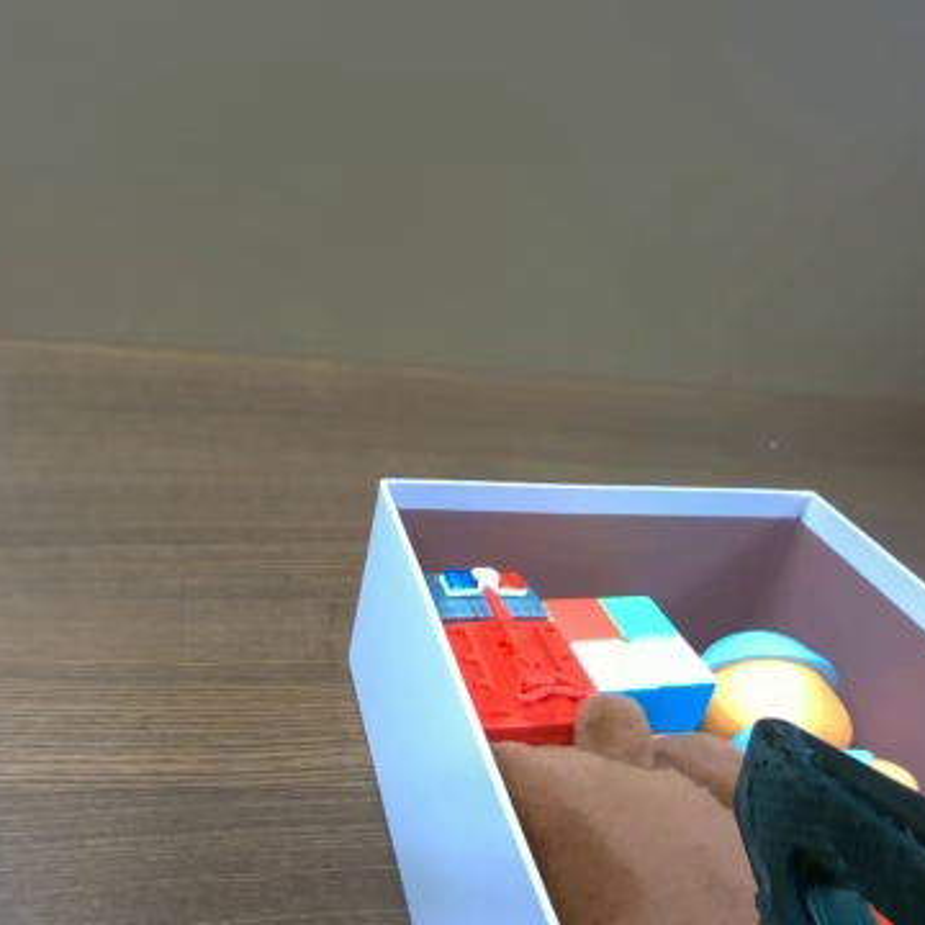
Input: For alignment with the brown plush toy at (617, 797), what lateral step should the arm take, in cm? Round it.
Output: right 7 cm
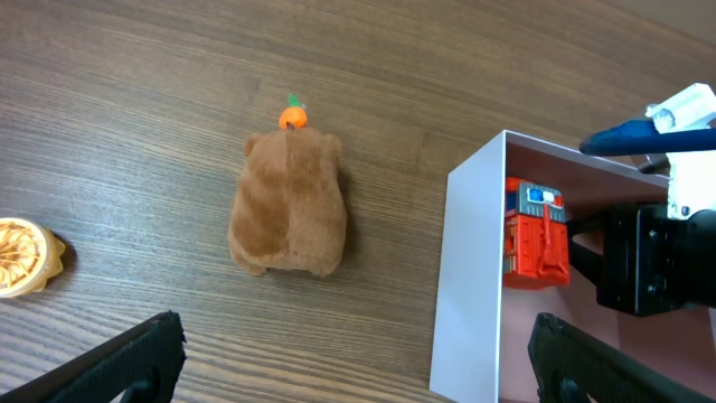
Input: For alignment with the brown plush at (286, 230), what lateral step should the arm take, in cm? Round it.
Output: left 4 cm
